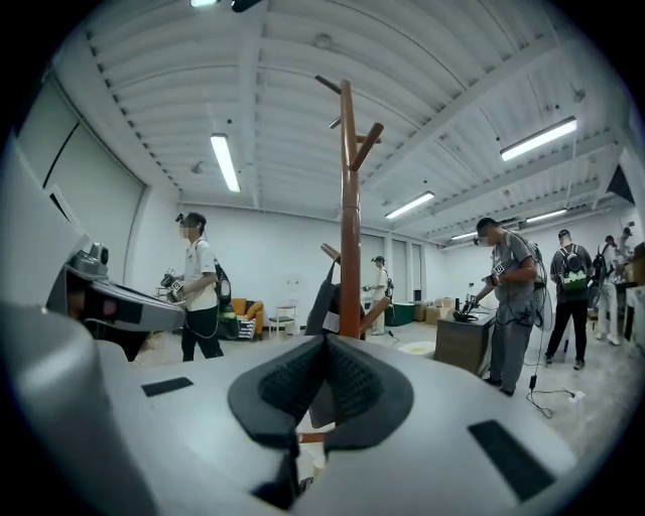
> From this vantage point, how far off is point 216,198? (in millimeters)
3338 mm
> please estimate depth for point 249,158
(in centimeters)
207.8 cm
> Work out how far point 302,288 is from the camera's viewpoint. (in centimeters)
423.1 cm
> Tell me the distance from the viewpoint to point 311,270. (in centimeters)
439.4 cm
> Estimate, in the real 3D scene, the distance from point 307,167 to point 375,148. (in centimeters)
129.1 cm
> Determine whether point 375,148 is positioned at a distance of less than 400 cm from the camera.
yep
